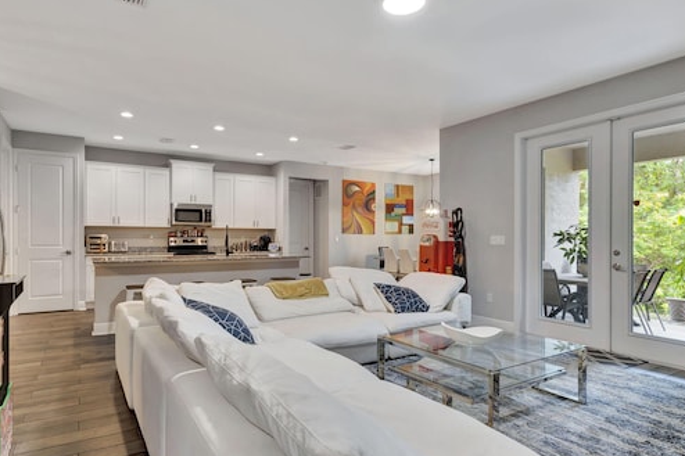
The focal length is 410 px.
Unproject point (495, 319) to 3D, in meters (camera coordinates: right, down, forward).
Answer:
(1.85, 1.11, 5.05)

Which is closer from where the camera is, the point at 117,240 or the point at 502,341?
the point at 502,341

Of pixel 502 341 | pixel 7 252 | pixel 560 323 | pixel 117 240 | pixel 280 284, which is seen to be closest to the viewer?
pixel 502 341

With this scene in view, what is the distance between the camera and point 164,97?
14.6 feet

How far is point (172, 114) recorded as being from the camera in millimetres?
5057

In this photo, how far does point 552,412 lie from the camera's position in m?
2.66

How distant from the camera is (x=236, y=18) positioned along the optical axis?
2.86 meters

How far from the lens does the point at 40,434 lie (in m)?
2.29

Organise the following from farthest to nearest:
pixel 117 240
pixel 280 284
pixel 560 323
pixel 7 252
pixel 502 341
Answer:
pixel 117 240
pixel 7 252
pixel 560 323
pixel 280 284
pixel 502 341

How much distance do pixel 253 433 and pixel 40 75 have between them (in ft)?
14.0

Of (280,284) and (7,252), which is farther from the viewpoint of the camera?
(7,252)

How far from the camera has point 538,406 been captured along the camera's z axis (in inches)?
108

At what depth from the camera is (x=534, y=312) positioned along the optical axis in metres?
4.74

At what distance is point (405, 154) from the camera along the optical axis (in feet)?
24.8

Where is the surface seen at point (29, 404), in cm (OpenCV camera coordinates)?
(-211, 119, 268)

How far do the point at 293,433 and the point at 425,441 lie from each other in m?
0.65

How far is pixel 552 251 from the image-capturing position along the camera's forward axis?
462 cm

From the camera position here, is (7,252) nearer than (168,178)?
Yes

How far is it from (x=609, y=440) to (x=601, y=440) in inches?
1.8

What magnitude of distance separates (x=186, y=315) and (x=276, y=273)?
11.8ft

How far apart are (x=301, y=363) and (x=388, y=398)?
62 centimetres

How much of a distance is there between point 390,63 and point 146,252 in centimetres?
561

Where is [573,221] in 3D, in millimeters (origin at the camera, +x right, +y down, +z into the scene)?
(2422, -70, 4434)
